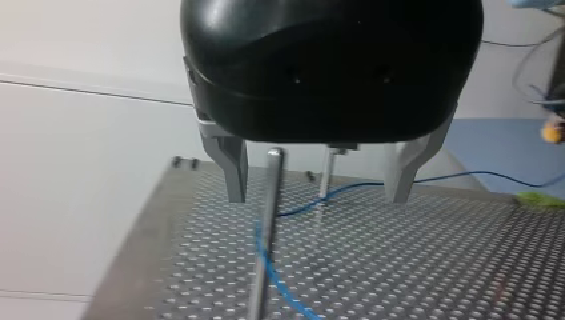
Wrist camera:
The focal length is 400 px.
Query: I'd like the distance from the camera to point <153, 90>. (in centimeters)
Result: 119.8 cm.
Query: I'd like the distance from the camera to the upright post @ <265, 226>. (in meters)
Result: 0.275 m.
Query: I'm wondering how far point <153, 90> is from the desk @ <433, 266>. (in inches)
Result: 38.6 in.
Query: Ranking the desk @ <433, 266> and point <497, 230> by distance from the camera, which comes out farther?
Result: Point <497, 230>.
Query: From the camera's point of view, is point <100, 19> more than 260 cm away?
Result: No.
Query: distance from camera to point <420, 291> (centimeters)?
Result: 42.3 cm.
